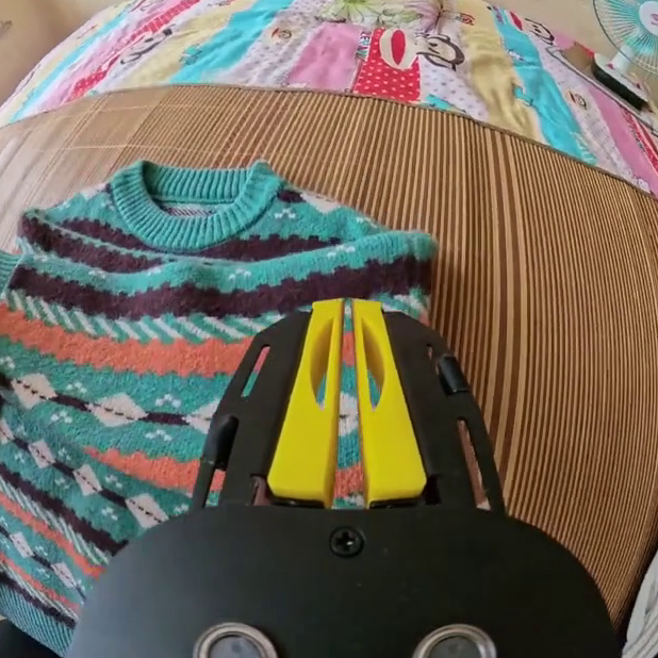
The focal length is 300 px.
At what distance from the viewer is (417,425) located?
0.240 feet

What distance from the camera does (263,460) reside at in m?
0.068

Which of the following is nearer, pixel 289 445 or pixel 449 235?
pixel 289 445

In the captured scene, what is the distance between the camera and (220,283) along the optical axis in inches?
8.17

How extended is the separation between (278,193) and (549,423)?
30.0 cm

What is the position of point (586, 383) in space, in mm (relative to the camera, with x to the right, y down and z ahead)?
(240, 55, 215)

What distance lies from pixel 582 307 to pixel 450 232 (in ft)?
0.532

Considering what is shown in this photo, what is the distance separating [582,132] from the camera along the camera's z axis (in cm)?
32.4

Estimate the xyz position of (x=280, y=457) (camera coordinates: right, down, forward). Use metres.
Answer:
(-0.012, 0.031, 0.068)

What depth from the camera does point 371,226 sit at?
22.0cm

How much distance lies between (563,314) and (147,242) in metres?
0.388

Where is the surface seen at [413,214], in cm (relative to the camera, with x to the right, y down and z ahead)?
(7.7, -10.4, 25.3)

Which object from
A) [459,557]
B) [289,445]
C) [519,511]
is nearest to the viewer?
[459,557]

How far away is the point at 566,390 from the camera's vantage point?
8.41 inches

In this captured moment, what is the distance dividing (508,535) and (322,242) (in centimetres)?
20.9

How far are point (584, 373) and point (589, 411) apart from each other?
37mm

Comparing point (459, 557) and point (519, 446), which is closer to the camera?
point (459, 557)

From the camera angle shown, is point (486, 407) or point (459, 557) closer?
point (459, 557)

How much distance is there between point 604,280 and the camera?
0.806 ft

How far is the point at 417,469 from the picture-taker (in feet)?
0.211

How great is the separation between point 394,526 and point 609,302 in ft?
1.174

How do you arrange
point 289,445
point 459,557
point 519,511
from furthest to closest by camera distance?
1. point 519,511
2. point 289,445
3. point 459,557

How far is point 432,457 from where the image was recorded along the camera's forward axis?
0.066 meters
